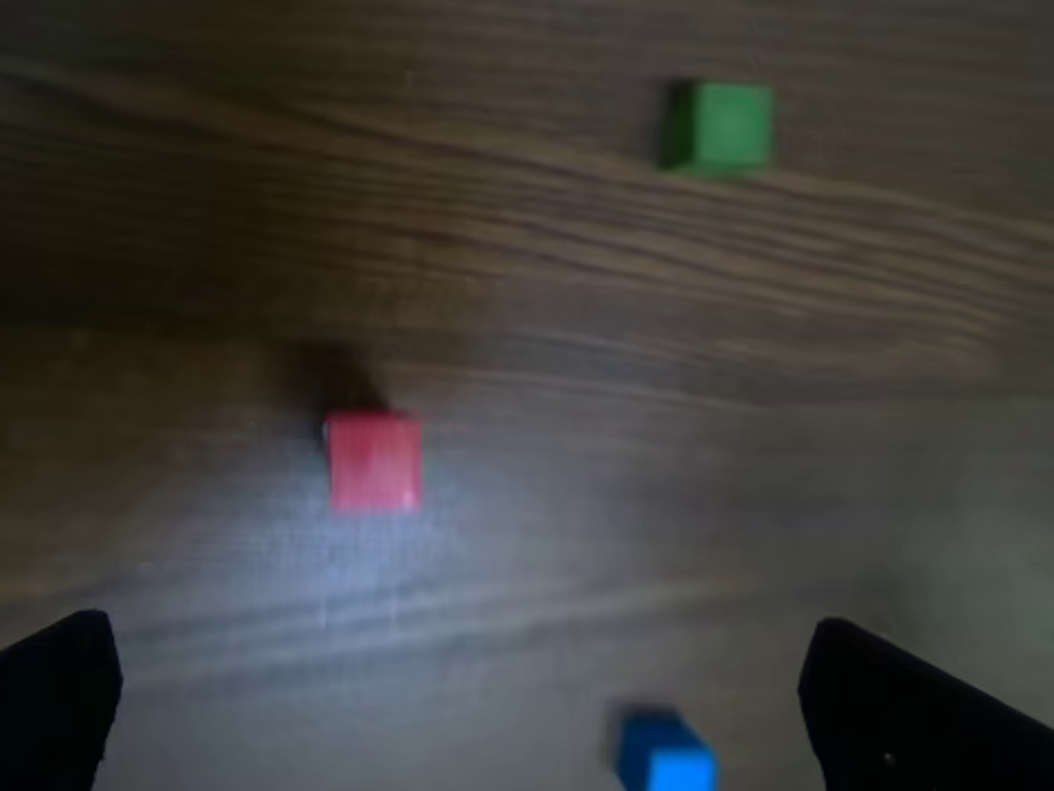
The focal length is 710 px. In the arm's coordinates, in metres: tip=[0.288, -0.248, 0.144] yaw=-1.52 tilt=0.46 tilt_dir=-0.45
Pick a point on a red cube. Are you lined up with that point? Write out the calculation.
Red cube: pixel (372, 460)
Going straight down, the gripper lands at: (370, 496)
Offset right in the image ~ 0.000 m
Offset up in the image ~ 0.011 m
Image right, in the arm's axes = (cos(yaw), sin(yaw)) = (cos(-1.52), sin(-1.52)) = (0.051, -0.999)
Image up, in the arm's axes = (-sin(yaw), cos(yaw)) = (0.999, 0.051)
Move = offset right * image right + offset up * image up = 0.000 * (0.051, -0.999) + 0.011 * (0.999, 0.051) = (0.011, 0.001) m
New position = tip + move = (0.288, -0.248) + (0.011, 0.001) = (0.299, -0.247) m
Length of the move = sqrt(0.011**2 + 0.001**2) = 0.011 m
Lined up (within 0.02 m)? 0.011 < 0.02, so yes
